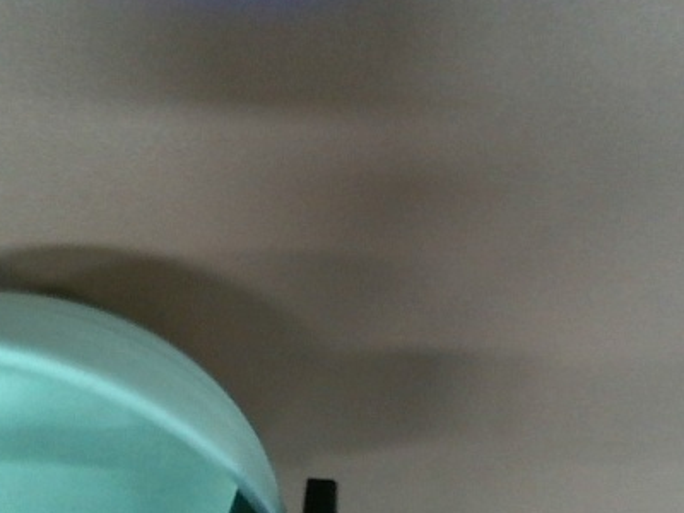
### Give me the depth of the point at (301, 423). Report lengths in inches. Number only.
7.2

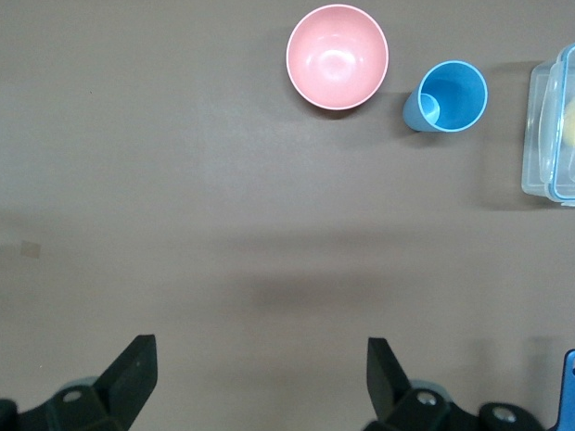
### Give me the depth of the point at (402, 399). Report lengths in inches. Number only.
4.3

